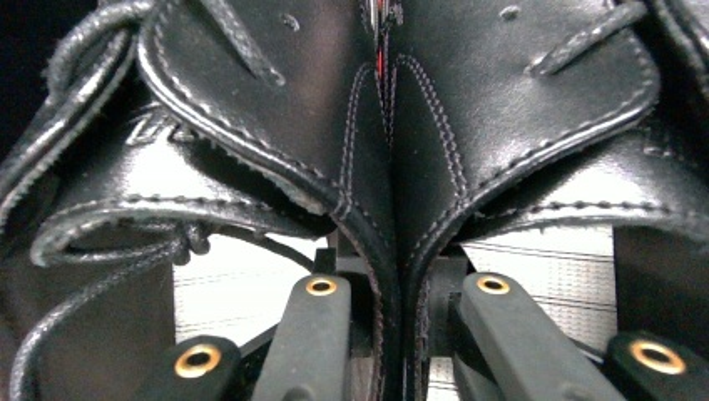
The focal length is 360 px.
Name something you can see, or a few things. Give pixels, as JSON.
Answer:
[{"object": "shoes", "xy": [502, 117]}]

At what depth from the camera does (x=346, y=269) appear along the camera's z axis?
0.268ft

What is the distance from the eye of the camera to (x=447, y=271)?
7.8 centimetres

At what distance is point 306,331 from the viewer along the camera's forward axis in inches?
2.39
